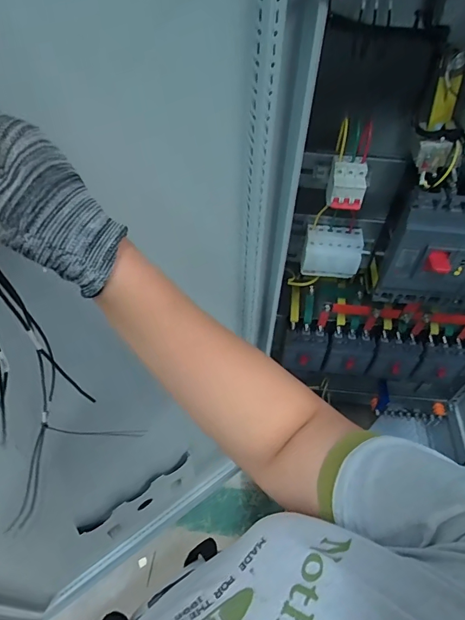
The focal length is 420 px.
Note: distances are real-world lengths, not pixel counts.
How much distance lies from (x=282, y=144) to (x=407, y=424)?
113.6 centimetres

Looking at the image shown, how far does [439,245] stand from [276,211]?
0.324 meters

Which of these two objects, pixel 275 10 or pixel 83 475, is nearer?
pixel 275 10

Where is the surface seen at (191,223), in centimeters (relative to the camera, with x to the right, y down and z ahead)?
(-5.4, -11.4, 55.5)

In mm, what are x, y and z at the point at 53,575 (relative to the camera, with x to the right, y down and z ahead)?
(-363, 540, 845)

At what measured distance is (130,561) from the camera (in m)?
1.292

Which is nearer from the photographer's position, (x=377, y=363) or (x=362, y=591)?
(x=362, y=591)

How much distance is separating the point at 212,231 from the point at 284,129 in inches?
6.07

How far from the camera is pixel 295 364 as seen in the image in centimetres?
106.1

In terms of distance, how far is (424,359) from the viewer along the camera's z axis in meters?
1.023

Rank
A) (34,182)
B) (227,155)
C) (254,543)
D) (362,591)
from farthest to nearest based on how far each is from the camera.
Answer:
(227,155) → (254,543) → (34,182) → (362,591)

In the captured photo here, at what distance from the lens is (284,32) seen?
0.379 metres

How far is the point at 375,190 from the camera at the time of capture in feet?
2.704

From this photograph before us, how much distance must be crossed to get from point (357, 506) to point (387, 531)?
2.4 centimetres

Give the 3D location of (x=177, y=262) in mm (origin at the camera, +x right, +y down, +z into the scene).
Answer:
(-79, -68, 602)

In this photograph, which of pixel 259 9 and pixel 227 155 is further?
pixel 227 155

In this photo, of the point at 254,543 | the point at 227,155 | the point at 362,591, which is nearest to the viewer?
the point at 362,591

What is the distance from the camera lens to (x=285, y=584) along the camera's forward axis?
23.4 centimetres

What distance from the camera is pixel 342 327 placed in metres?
1.027

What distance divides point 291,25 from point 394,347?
0.801 metres

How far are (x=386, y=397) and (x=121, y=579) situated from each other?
95.7cm

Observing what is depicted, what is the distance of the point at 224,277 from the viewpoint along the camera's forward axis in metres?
0.614

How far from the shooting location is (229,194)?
0.509 meters
